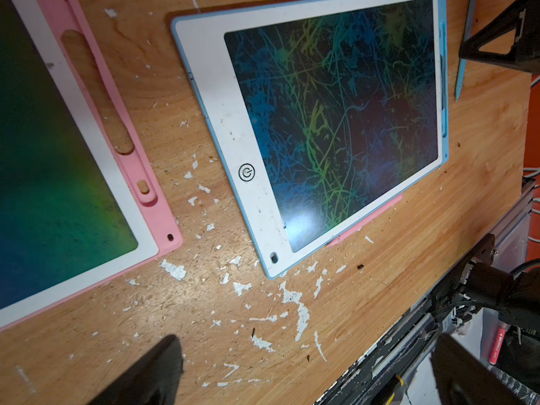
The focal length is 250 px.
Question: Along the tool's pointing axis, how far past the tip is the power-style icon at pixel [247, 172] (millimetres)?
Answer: 119 mm.

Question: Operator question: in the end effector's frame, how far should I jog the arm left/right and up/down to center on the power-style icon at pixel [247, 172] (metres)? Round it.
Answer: 0.04 m left / 0.02 m up.

